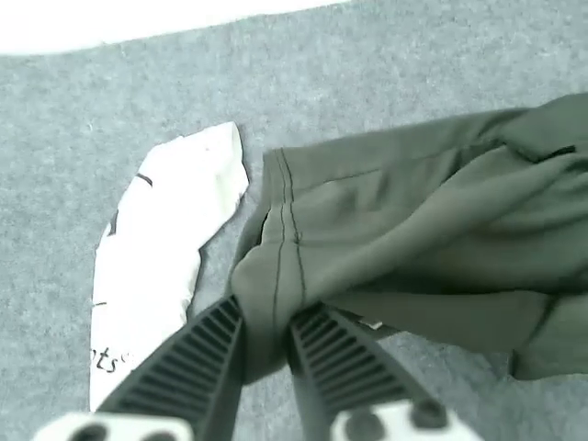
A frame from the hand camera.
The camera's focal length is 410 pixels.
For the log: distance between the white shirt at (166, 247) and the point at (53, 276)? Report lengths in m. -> about 0.122 m
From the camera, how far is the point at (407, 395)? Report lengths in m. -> about 0.082 m
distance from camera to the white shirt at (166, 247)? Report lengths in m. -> about 0.341 m
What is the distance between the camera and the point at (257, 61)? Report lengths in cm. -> about 42.6 cm
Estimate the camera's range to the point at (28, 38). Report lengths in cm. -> about 47.9 cm
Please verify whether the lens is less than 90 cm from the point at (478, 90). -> yes
